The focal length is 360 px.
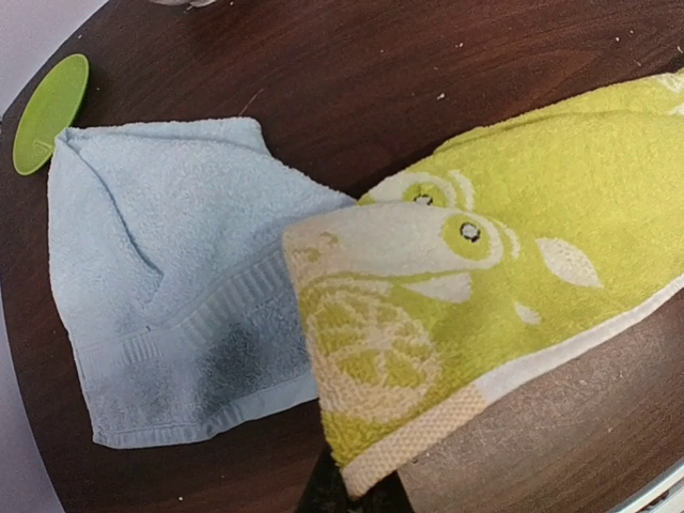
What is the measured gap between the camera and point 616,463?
0.506 ft

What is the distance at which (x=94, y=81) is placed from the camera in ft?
0.942

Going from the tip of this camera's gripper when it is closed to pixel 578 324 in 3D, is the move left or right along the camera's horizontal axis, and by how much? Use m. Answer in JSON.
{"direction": "right", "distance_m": 0.093}

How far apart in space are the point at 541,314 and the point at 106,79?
16.69 inches

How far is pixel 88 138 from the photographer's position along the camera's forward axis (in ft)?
0.801

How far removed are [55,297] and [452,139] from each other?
12.86 inches

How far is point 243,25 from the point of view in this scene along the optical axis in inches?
9.78

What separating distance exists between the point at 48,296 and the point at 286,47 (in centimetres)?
31.0

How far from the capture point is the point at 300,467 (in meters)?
0.193

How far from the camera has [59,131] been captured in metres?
0.275

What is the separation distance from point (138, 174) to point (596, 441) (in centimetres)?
33.5

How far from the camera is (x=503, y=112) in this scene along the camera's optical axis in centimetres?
19.6

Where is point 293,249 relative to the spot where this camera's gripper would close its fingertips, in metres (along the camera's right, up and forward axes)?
(-0.024, 0.060, 0.047)

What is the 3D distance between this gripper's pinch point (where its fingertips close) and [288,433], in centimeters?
12.1

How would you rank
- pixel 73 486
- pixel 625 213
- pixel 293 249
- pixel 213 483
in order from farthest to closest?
1. pixel 73 486
2. pixel 213 483
3. pixel 625 213
4. pixel 293 249

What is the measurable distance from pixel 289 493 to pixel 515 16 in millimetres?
362

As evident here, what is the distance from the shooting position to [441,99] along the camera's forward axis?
20.5 cm

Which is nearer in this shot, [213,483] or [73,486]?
[213,483]

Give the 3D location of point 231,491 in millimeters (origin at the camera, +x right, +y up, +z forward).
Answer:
(-80, -150, 200)

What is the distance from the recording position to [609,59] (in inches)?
7.21

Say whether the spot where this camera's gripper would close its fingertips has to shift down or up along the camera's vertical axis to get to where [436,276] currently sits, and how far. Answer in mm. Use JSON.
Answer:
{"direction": "up", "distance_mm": 50}

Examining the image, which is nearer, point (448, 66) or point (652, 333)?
point (652, 333)

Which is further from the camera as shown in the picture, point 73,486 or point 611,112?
point 73,486

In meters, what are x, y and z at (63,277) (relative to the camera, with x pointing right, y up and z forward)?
(-0.233, -0.008, 0.228)

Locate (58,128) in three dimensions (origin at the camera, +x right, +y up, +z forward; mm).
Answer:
(-313, 148, 277)

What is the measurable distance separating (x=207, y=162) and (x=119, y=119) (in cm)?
16.6

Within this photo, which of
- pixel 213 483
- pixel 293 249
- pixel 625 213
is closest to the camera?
pixel 293 249
